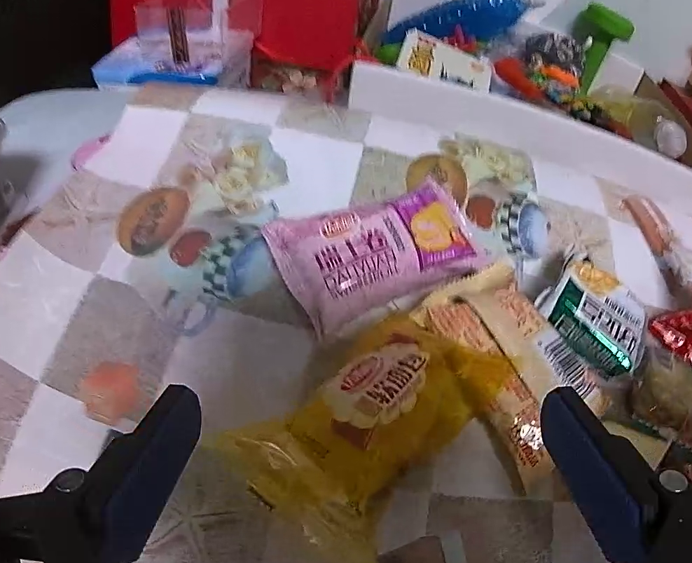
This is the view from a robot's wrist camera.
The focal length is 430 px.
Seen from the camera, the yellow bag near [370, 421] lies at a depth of 12.9cm.
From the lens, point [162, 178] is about 24.6cm away.
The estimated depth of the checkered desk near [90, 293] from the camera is 19.5cm.
